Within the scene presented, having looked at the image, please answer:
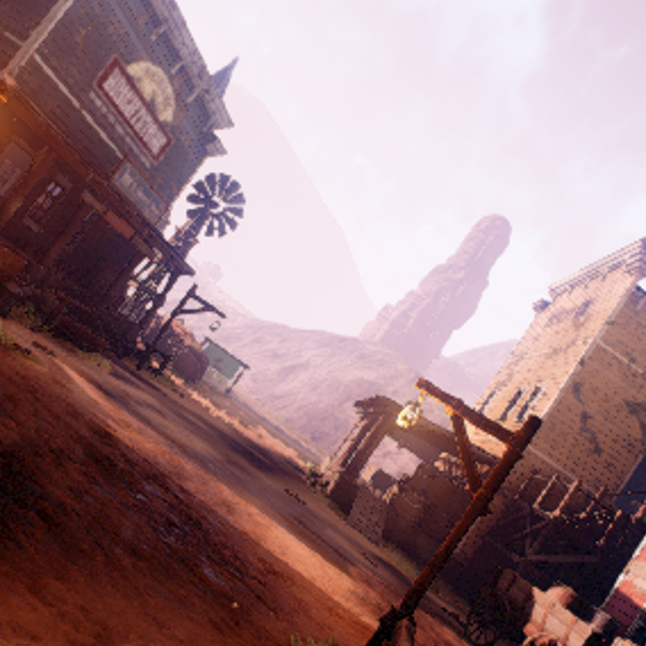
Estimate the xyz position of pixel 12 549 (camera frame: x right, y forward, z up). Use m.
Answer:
(-2.00, 4.64, -1.46)

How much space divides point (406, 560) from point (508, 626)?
5.34 m

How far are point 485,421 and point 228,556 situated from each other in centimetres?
351

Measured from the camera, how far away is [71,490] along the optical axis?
6.63m

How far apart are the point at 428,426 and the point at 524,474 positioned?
10.9ft

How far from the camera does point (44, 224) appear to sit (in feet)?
70.2

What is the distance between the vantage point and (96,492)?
23.2ft

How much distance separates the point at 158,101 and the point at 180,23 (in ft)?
8.50

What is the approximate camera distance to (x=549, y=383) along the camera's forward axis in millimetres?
24154

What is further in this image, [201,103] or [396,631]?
[201,103]

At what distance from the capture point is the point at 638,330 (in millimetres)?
22950

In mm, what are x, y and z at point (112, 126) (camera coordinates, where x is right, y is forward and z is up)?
(-6128, 21582, 5684)

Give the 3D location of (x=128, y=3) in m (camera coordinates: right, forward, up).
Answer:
(-5.03, 19.30, 8.22)

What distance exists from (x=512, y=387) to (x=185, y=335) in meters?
15.2

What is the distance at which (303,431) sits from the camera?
67477 millimetres

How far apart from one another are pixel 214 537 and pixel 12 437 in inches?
106

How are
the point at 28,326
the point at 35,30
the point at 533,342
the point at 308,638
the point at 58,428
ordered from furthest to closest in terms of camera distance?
the point at 533,342 → the point at 35,30 → the point at 28,326 → the point at 58,428 → the point at 308,638

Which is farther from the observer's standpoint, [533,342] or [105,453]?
[533,342]

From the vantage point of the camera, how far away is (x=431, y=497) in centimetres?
2234

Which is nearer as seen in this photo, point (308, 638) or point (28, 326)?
point (308, 638)

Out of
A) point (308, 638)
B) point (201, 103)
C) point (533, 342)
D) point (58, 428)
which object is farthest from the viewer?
point (533, 342)

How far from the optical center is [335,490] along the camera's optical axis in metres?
22.8

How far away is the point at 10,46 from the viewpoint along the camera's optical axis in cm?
1740
